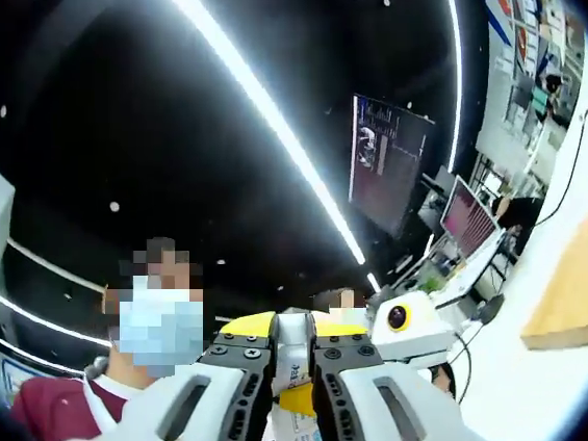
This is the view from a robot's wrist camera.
How far away from the viewer does the surface at column 257, row 134 sit?
Answer:
2.1 m.
How far away from the viewer does the surface at column 405, row 48 sit?
Answer:
2.0 m.
How far away from the viewer does the surface at column 299, row 247 sit?
Answer:
3.5 m.
How far away from the viewer does the surface at column 301, row 196 sit?
Answer:
2.9 m.
How far away from the viewer does the surface at column 315, row 100 sit?
Answer:
2.2 m.
